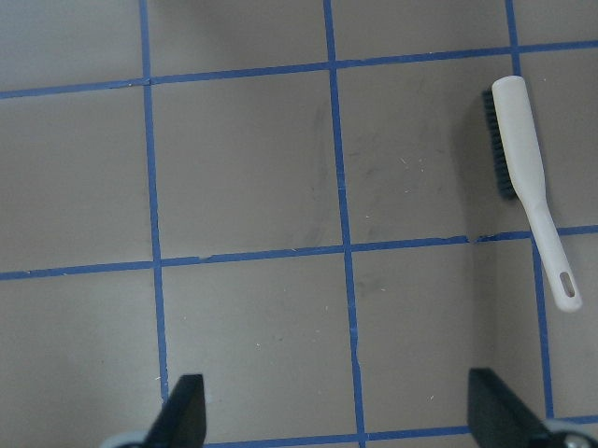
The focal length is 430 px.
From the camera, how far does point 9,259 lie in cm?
55.5

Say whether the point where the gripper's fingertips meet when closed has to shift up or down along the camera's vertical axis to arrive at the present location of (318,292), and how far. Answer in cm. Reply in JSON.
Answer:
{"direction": "down", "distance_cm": 2.7}

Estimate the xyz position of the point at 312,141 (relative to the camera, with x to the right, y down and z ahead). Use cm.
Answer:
(1.5, -10.7, 55.1)

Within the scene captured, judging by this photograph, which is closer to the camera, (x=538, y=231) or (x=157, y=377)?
(x=538, y=231)

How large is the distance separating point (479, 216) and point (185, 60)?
42.4cm

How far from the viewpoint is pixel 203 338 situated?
1.798 feet

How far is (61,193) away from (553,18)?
2.189ft

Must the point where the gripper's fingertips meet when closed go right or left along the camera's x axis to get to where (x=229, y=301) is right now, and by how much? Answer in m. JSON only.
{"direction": "left", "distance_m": 0.102}

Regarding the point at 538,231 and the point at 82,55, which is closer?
the point at 538,231

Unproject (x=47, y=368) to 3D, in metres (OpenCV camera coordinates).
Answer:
(-0.323, 0.183, 0.551)

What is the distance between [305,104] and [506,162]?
0.253 m

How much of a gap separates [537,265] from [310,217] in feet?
0.953

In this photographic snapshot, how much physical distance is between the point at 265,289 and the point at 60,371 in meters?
0.282

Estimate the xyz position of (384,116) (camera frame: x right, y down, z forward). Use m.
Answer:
(0.107, -0.139, 0.550)

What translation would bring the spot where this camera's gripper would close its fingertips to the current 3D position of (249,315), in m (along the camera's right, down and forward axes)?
(-0.076, 0.057, 0.387)

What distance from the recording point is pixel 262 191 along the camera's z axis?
0.551 metres

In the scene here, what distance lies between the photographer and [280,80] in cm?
55.4

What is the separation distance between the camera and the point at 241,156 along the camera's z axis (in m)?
0.553

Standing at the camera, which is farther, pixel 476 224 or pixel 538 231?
pixel 476 224

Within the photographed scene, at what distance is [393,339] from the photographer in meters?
0.543

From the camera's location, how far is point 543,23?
21.54 inches

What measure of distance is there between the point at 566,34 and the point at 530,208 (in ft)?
0.801

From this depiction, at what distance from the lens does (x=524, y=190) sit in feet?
1.615

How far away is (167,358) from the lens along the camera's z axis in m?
0.548

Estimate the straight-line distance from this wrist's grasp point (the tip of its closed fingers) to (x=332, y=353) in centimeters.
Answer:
39.9
